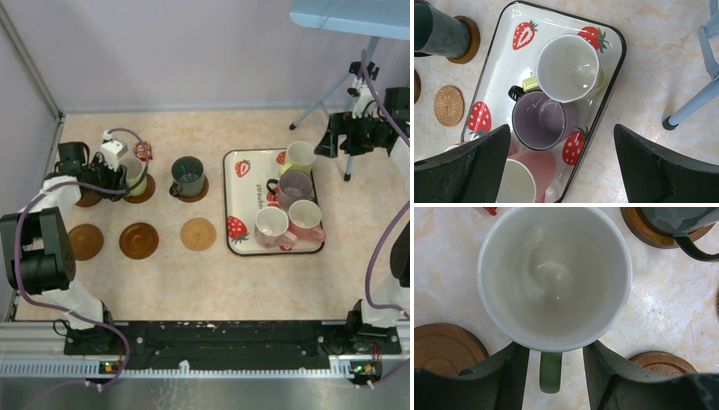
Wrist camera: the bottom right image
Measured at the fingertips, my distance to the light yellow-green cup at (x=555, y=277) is 4.6 cm.
